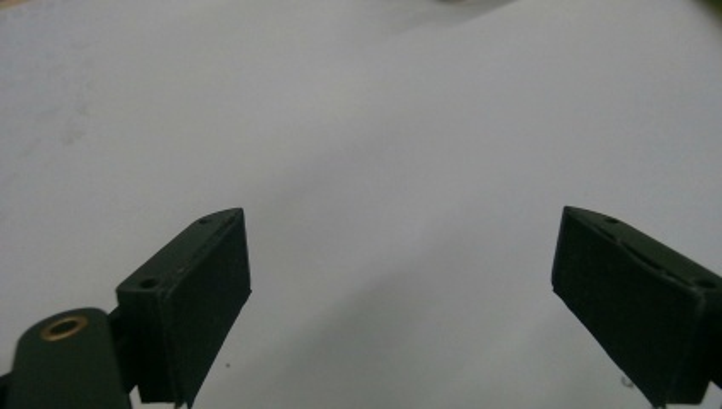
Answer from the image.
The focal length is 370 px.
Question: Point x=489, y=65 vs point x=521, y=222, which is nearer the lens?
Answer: point x=521, y=222

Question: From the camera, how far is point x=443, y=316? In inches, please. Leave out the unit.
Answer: 5.6

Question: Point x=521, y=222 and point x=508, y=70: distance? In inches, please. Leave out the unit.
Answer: 4.0

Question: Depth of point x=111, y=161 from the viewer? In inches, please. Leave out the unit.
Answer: 7.7

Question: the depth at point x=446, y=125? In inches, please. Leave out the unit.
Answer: 7.6

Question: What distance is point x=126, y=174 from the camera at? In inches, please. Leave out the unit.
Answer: 7.5

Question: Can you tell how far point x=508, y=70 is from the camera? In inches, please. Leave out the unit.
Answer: 8.4

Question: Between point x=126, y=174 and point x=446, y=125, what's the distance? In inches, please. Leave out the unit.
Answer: 6.6

